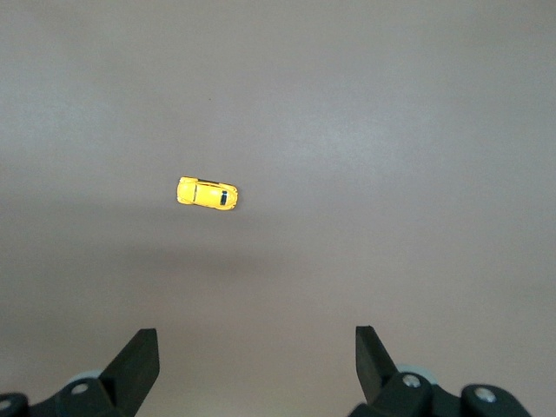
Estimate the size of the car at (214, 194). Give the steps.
Real size: about 10.5 cm
Edge pixels: (177, 189), (238, 198)
Size in the image = sqrt((238 - 177)^2 + (198 - 189)^2) = 62 px
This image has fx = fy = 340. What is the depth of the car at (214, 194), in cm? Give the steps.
Distance from the camera = focal length * real size / size in the image = 340 * 10.5 / 62 = 57.6 cm
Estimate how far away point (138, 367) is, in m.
0.129
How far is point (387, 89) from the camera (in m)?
0.583
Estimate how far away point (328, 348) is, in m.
0.639
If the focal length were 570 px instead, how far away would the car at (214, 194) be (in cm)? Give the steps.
Distance from the camera = focal length * real size / size in the image = 570 * 10.5 / 62 = 96.5 cm
